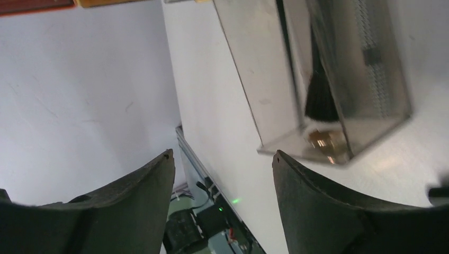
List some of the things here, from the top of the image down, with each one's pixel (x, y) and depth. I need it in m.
clear plastic box: [270, 47], 0.222 m
black plastic part: [371, 55], 0.134 m
black brush: [320, 106], 0.172 m
gold metal object: [331, 143], 0.148 m

